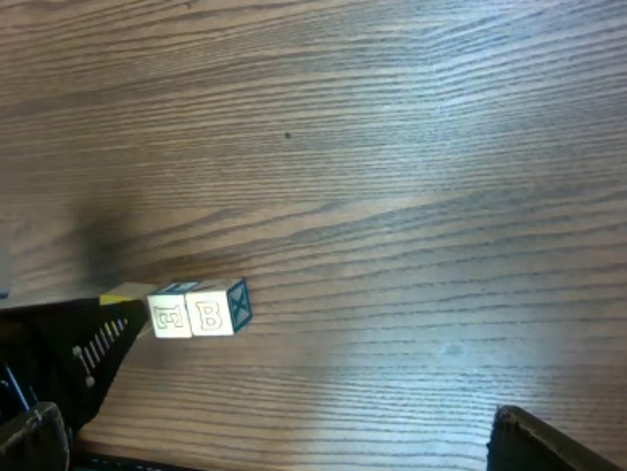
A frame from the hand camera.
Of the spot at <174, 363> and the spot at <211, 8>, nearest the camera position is the spot at <211, 8>.
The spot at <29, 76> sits 14.6 in from the camera.
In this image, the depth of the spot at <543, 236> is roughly 11.4 in.
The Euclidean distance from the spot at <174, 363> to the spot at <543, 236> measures 10.5 in.
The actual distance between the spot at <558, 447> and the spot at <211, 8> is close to 12.3 in.
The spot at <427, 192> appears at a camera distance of 12.0 in.
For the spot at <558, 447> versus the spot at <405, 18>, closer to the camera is the spot at <558, 447>.
